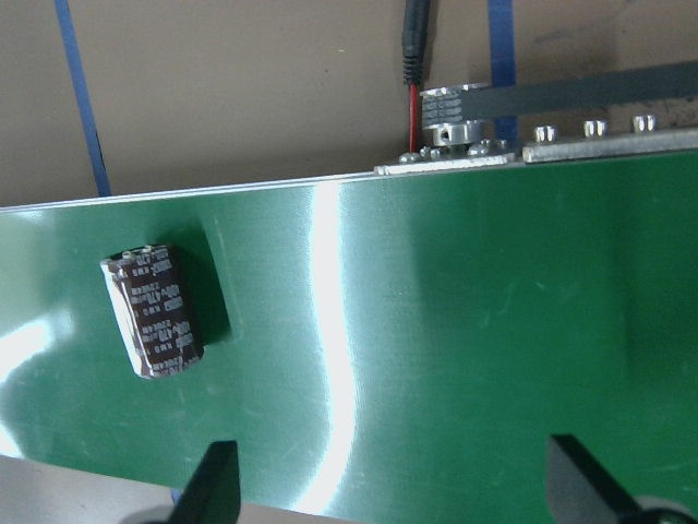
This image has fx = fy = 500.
> What's the end-to-end length of the capacitor in cm? Roughly is fine. Format: JSON
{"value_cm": 6}
> Work out how far the capacitor is from the camera's viewpoint. I need it in cm. Roughly is fine. Format: JSON
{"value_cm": 21}
